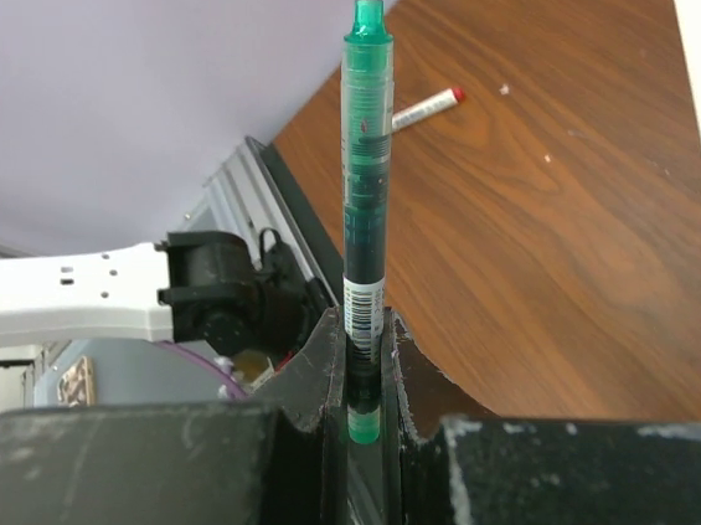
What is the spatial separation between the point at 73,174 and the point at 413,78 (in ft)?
1.365

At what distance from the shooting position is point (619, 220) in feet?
1.085

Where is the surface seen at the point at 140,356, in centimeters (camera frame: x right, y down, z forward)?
(-27.7, 12.5, 65.3)

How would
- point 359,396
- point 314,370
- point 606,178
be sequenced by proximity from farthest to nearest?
point 606,178 > point 359,396 > point 314,370

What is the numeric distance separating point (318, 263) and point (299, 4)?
0.305 metres

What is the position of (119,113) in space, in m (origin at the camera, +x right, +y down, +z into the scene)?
(-0.265, -0.171, 0.567)

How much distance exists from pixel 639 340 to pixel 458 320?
0.129 metres

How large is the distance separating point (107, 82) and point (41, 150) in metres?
0.112

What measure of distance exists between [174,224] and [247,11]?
30.6 cm

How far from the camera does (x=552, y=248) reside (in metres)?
0.354

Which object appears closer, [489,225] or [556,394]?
[556,394]

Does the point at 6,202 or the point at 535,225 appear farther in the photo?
the point at 6,202

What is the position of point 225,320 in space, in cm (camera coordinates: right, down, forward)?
(-9.5, 4.4, 37.4)

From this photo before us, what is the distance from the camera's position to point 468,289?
38.7 centimetres

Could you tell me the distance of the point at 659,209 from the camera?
1.041 ft

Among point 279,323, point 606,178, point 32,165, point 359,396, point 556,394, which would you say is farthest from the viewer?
point 32,165

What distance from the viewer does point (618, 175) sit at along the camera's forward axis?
0.341 meters

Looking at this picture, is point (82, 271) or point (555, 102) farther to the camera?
point (555, 102)

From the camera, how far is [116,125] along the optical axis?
0.574 meters

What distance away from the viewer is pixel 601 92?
37.0 centimetres

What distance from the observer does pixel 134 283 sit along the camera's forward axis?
35.6 centimetres

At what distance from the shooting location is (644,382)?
0.955 ft

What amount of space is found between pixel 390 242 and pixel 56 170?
414 millimetres
